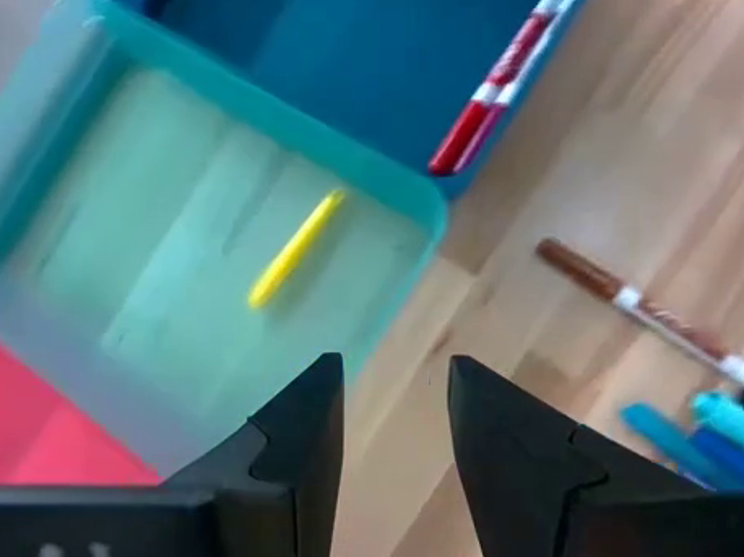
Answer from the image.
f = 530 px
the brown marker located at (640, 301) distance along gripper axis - 16.0 cm
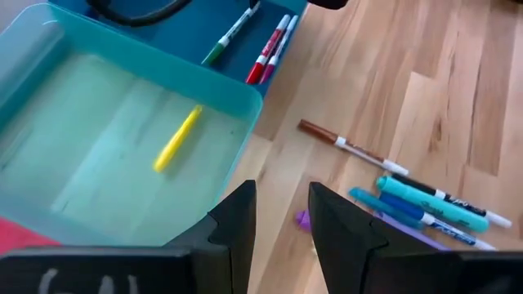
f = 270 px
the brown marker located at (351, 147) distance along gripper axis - 19.3 cm
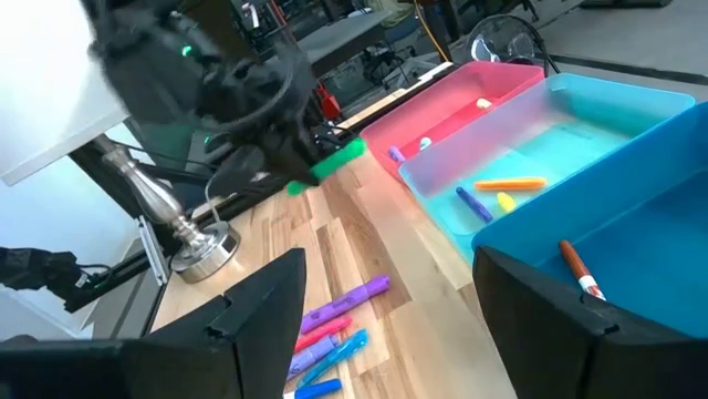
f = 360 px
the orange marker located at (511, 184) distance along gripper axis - 31.8 cm
